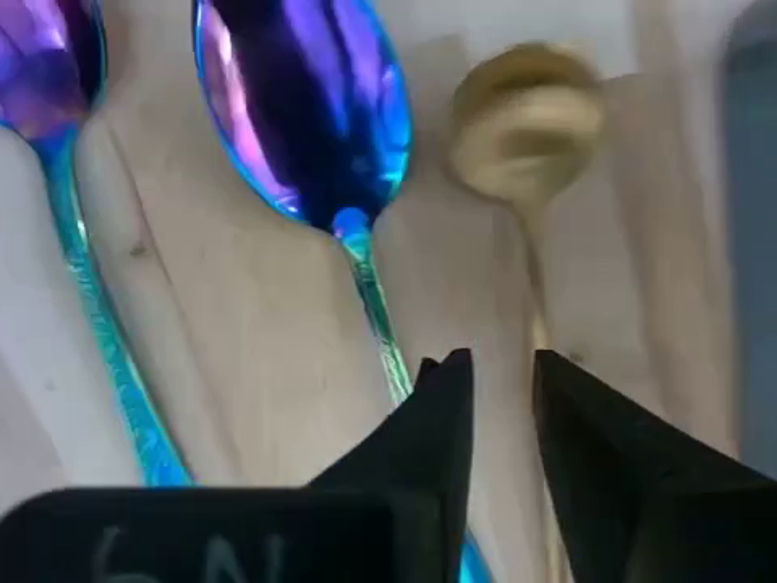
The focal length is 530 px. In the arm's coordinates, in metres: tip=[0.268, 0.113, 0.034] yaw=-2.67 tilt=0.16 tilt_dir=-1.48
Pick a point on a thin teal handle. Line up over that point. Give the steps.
Thin teal handle: pixel (159, 455)
Going straight down, the gripper lands at: (493, 322)
Offset right in the picture ≈ -0.091 m
Offset up in the picture ≈ -0.035 m
Picture right, in the arm's axes = (cos(yaw), sin(yaw)) = (cos(-2.67), sin(-2.67)) = (-0.891, -0.454)
Picture up, in the arm's axes = (-sin(yaw), cos(yaw)) = (0.454, -0.891)
Move = offset right × picture right + offset up × picture up = -0.091 × (-0.891, -0.454) + (-0.035) × (0.454, -0.891) = (0.065, 0.072) m
Goal = tip + move = (0.268, 0.113) + (0.065, 0.072) = (0.333, 0.185) m
Length of the move = √(0.065² + 0.072²) = 0.097 m
Lined up before moving (within 0.02 m)? 0.097 ≥ 0.02, so no
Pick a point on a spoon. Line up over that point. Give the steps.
Spoon: pixel (25, 42)
Going straight down, the gripper lands at: (493, 322)
Offset right in the picture ≈ -0.099 m
Offset up in the picture ≈ 0.066 m
Picture right, in the arm's axes = (cos(yaw), sin(yaw)) = (cos(-2.67), sin(-2.67)) = (-0.891, -0.454)
Picture up, in the arm's axes = (-sin(yaw), cos(yaw)) = (0.454, -0.891)
Move = offset right × picture right + offset up × picture up = -0.099 × (-0.891, -0.454) + 0.066 × (0.454, -0.891) = (0.118, -0.014) m
Goal = tip + move = (0.268, 0.113) + (0.118, -0.014) = (0.386, 0.099) m
Length of the move = √(0.118² + (-0.014)²) = 0.119 m
Lined up before moving (within 0.02 m)? 0.119 ≥ 0.02, so no
